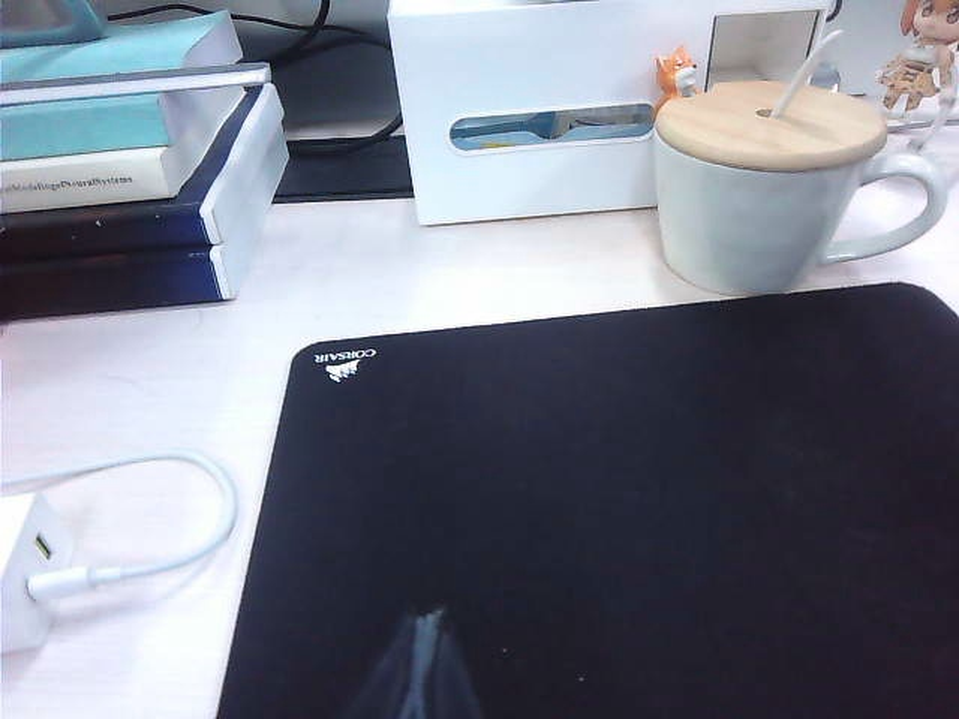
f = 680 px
Q: Operator check: the wooden lid left or right of TCP? Return JSON.
A: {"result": "right"}
Q: Along the gripper's pointing direction, would the wooden lid lie beyond a 5 inches advance? Return JSON.
A: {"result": true}
